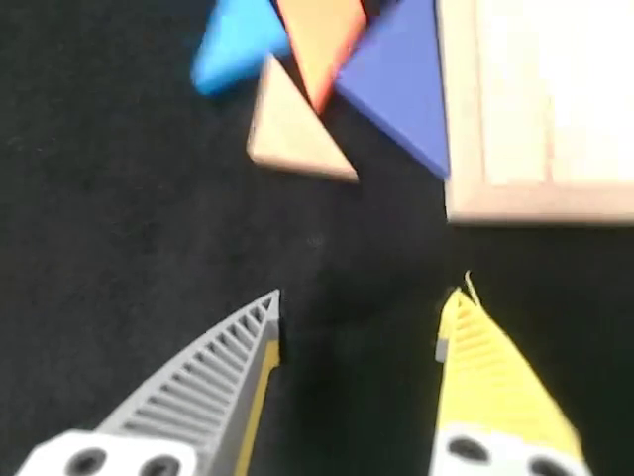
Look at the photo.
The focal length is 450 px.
Query: What is the distance between the camera and the purple triangle @ (401, 90) in meters? Leave out the unit.
Result: 0.144
Query: If you measured straight from the purple triangle @ (401, 90) to the tan triangle @ (293, 139) with a ruler, what would you get in meters? Leave out the unit.
Result: 0.038
Query: Is pixel (209, 434) at a shallower depth than the tan triangle @ (293, 139)? True or false?
Result: true
Query: Pixel (399, 27) is how far from pixel (23, 282) in meters? Leave out the unit.
Result: 0.149
